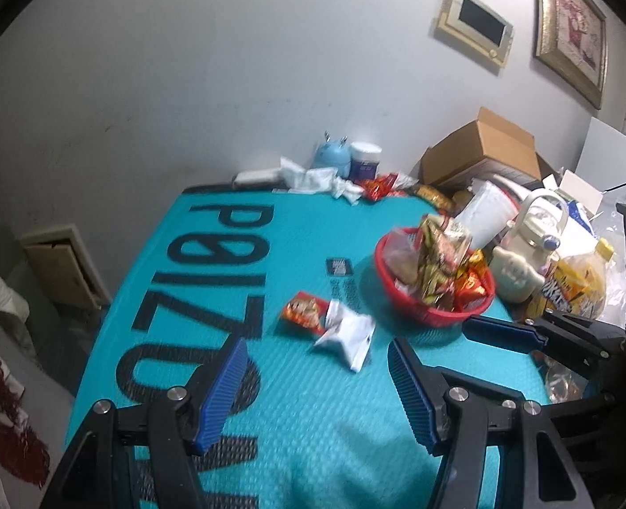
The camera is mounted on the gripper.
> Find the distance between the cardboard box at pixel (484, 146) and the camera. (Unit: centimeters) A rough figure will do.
The cardboard box at pixel (484, 146) sits about 44 centimeters away.
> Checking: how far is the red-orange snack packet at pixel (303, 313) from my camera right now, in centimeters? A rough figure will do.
Estimated at 31 centimeters.
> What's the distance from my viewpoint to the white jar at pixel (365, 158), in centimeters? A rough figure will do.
It's 59 centimeters away.
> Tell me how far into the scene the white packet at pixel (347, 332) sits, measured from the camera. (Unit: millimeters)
The white packet at pixel (347, 332) sits about 284 millimeters away.
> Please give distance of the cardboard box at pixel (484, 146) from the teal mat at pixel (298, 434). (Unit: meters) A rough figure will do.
Looks like 0.58 meters.
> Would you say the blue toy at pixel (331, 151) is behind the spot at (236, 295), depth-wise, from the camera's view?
yes
